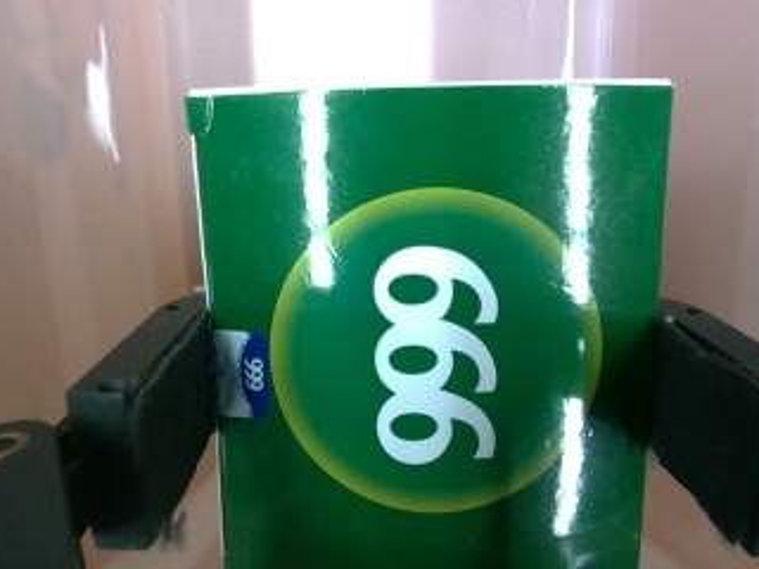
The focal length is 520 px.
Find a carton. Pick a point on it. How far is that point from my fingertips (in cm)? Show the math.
Where the fingertips would meet: at (417, 314), depth ≈ 11.2 cm
Carton: at (432, 472), depth ≈ 8.1 cm
Ahead = object depth - fingertip depth = 8.1 - 11.2 = -3.1 cm
Right of the fingertips ≈ 0.0 cm
Down from the fingertips ≈ 2.3 cm
Distance = √(ahead² + right² + down²) = √((-3.1)² + 0.0² + 2.3²) = 3.9 cm
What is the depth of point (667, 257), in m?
0.181
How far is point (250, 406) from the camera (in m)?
0.081
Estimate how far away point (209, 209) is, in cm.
7.5
